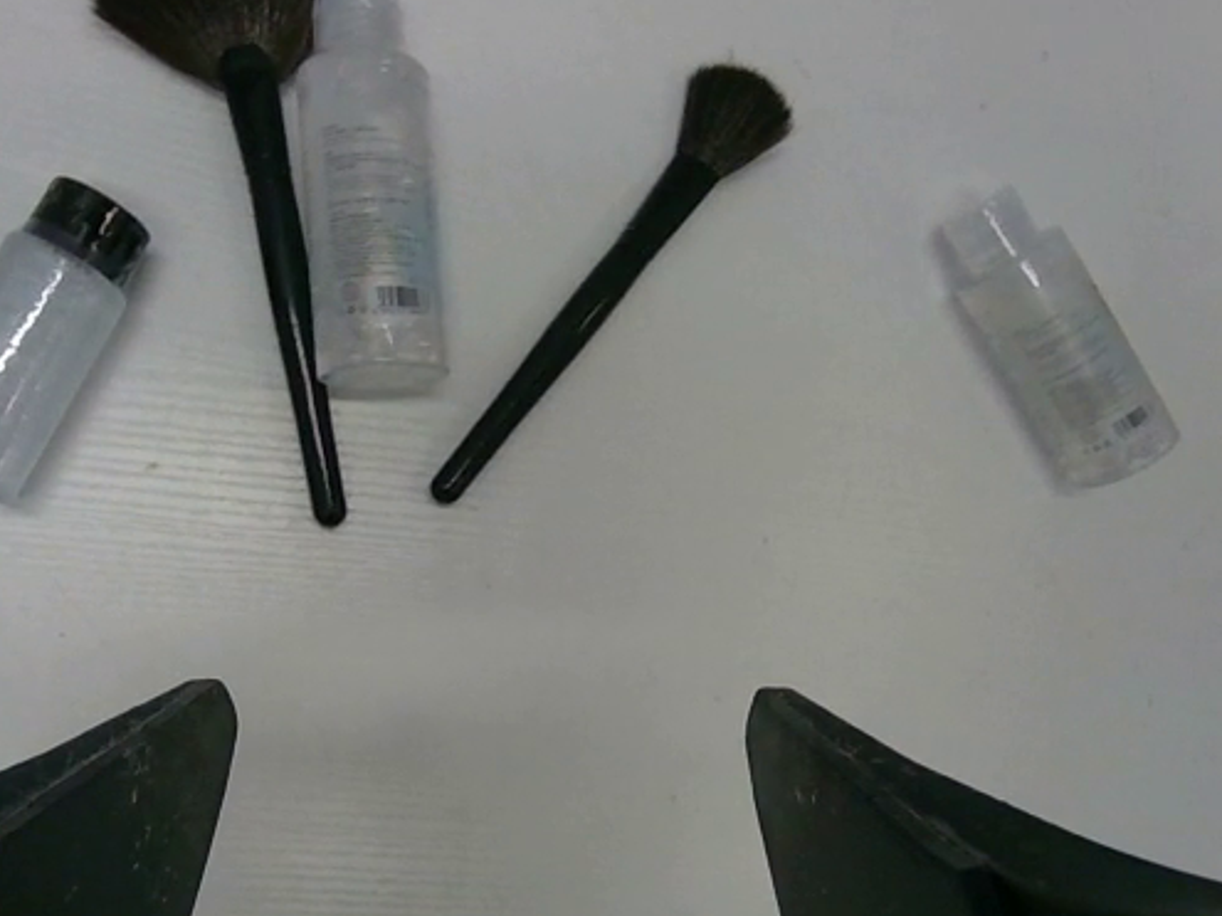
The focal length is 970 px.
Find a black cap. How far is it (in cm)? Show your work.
Location: (77, 218)
Endpoints: (75, 256), (108, 201)
Apparent size = sqrt((108 - 75)**2 + (256 - 201)**2) = 64 px
True size ~ 1.8 cm
Distance from the camera = focal length * true size / apparent size = 970 * 1.8 / 64 = 27.3 cm
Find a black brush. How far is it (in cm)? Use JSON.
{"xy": [736, 114], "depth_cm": 33.6}
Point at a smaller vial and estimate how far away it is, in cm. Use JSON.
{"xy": [33, 329], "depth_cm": 26.0}
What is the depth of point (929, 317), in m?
0.371
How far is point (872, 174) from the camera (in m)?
0.364
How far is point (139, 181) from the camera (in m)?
0.294
